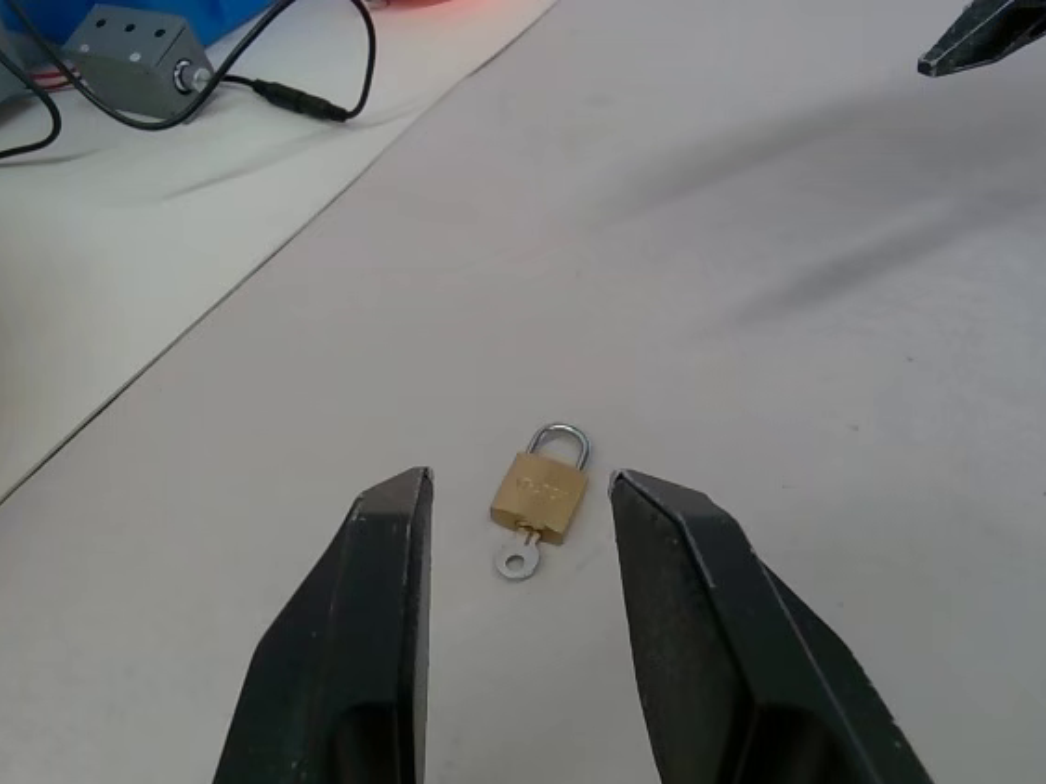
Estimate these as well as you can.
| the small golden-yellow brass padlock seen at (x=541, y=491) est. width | 22 mm |
